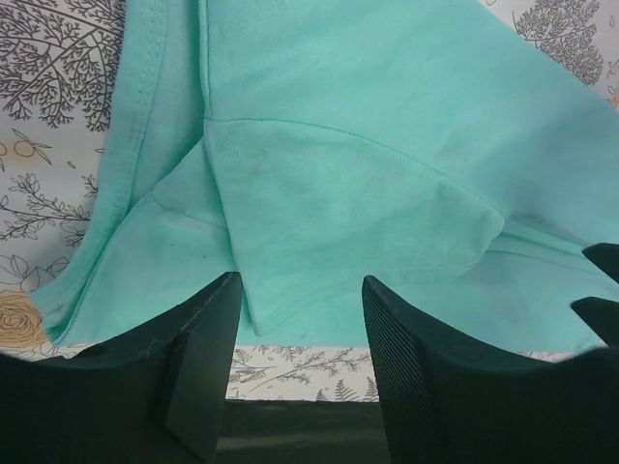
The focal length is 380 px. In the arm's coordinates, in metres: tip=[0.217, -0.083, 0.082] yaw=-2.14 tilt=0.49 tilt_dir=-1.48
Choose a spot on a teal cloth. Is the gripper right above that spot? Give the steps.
Teal cloth: at (308, 147)
Going straight down, the gripper lands at: (259, 219)
Offset right in the picture ≈ 0.027 m
Offset up in the picture ≈ 0.033 m
Picture right, in the arm's axes = (cos(yaw), sin(yaw)) = (cos(-2.14), sin(-2.14)) = (-0.539, -0.842)
Picture up, in the arm's axes = (-sin(yaw), cos(yaw)) = (0.842, -0.539)
Move = offset right · picture right + offset up · picture up = 0.027 · (-0.539, -0.842) + 0.033 · (0.842, -0.539) = (0.013, -0.041) m
Target = tip + move = (0.217, -0.083) + (0.013, -0.041) = (0.230, -0.124) m
Distance to move = √(0.013² + (-0.041)²) = 0.043 m
Lined up (within 0.02 m)? 0.043 ≥ 0.02, so no
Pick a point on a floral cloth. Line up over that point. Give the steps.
Floral cloth: at (59, 43)
Going straight down, the gripper lands at: (259, 219)
Offset right in the picture ≈ -0.066 m
Offset up in the picture ≈ 0.080 m
Picture right, in the arm's axes = (cos(yaw), sin(yaw)) = (cos(-2.14), sin(-2.14)) = (-0.539, -0.842)
Picture up, in the arm's axes = (-sin(yaw), cos(yaw)) = (0.842, -0.539)
Move = offset right · picture right + offset up · picture up = -0.066 · (-0.539, -0.842) + 0.080 · (0.842, -0.539) = (0.103, 0.012) m
Target = tip + move = (0.217, -0.083) + (0.103, 0.012) = (0.320, -0.071) m
Distance to move = √(0.103² + 0.012²) = 0.104 m
Lined up before the move (within 0.02 m)? 0.104 ≥ 0.02, so no
